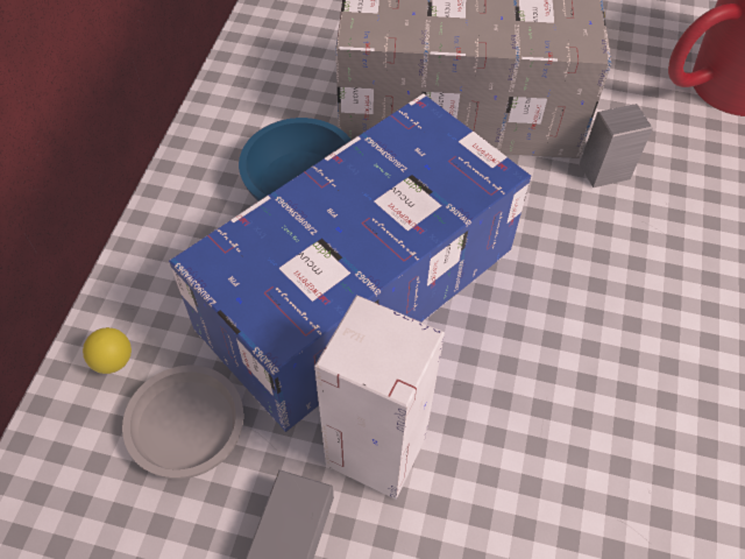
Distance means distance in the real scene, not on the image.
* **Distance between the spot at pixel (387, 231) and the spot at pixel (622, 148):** 184 mm
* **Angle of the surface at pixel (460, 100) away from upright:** 0 deg
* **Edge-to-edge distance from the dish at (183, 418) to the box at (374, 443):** 49 mm
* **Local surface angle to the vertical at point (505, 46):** 90 deg
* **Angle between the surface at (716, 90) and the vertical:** 5 deg
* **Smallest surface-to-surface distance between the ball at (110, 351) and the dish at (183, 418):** 17 mm
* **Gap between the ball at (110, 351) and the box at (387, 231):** 36 mm
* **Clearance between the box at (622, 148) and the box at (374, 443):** 215 mm
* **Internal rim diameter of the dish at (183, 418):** 57 mm
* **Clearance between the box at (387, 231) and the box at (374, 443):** 15 mm
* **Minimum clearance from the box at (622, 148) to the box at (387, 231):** 80 mm
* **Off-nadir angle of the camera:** 33 deg
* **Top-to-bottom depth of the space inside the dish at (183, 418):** 8 mm
